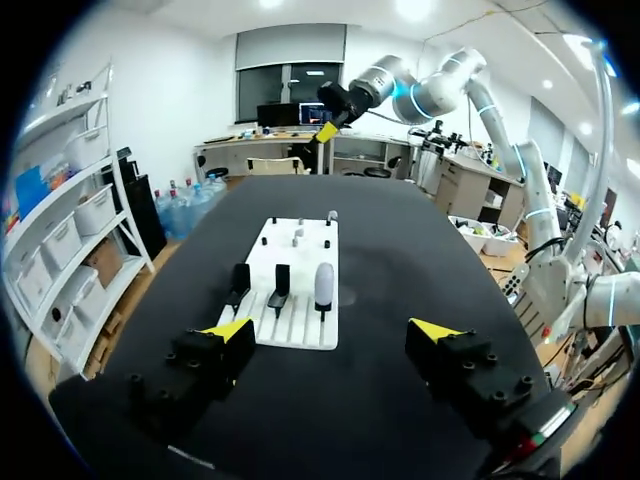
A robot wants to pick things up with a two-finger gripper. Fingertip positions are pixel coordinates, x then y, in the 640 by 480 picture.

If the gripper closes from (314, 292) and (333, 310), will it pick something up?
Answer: No

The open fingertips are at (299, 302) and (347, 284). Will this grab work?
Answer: Yes

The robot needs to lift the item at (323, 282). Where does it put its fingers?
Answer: [[306, 292], [341, 293]]

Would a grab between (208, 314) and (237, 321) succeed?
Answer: No

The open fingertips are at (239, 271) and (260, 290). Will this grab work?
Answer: Yes

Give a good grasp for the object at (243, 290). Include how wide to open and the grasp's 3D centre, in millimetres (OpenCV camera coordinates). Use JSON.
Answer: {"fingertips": [[225, 292], [253, 296]], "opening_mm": 46, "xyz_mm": [-129, 71, 274]}

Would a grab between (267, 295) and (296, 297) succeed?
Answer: Yes

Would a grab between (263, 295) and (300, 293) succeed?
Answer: Yes

